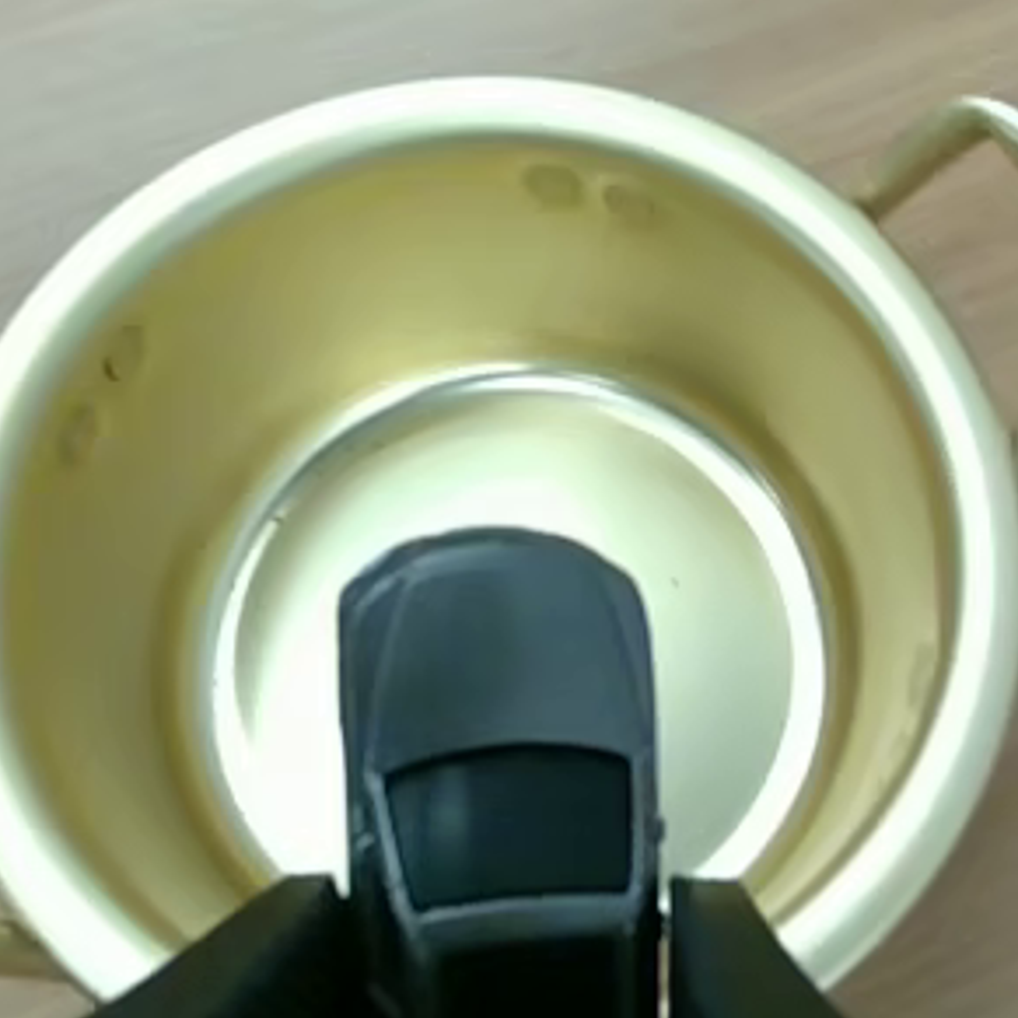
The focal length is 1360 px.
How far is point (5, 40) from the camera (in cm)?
32.2
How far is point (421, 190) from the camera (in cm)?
23.5
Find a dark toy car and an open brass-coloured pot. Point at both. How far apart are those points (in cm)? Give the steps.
Dark toy car: at (505, 935), depth: about 10.4 cm
Open brass-coloured pot: at (481, 166), depth: about 23.2 cm
Offset across the image: about 9.8 cm
Depth offset = 23.2 - 10.4 = 12.8 cm
Total distance = sqrt(offset across the image^2 + depth offset^2) = sqrt(9.8^2 + 12.8^2) = 16.1 cm
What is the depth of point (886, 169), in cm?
30.6
